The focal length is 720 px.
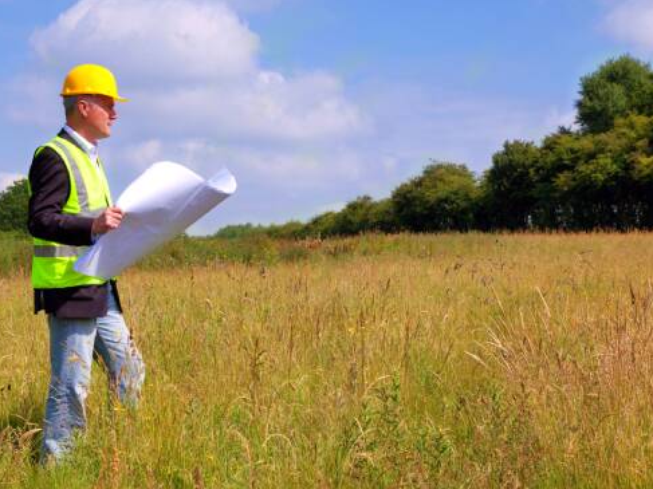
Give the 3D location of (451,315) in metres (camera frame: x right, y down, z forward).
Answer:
(1.04, 0.59, 6.02)

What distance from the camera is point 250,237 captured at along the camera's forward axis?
63.6 feet

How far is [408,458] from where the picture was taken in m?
2.99

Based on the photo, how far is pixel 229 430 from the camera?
3025 mm

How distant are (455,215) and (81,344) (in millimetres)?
51562

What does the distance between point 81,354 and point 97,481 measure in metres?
0.65

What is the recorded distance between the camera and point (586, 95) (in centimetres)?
5271

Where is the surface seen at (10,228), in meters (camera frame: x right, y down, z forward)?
(-26.51, -1.35, 59.57)

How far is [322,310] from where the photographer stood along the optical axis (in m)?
5.64

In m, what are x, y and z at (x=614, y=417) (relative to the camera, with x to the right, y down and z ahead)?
(1.24, 0.75, 3.15)

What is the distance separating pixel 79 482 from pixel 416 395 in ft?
6.50

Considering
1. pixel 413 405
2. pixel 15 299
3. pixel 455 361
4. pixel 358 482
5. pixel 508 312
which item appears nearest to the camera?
pixel 358 482

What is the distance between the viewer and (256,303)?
21.2ft

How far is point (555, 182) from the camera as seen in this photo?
1573 inches

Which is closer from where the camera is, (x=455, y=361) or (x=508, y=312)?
(x=455, y=361)

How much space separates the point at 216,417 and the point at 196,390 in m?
0.24

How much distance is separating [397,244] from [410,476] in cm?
1551

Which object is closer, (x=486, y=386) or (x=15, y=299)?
(x=486, y=386)

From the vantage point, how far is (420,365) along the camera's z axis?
461 centimetres

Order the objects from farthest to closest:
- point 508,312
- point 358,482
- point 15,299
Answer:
1. point 15,299
2. point 508,312
3. point 358,482

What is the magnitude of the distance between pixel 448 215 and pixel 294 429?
51.6 m

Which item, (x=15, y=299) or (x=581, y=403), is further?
(x=15, y=299)

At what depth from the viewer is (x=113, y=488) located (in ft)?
8.54
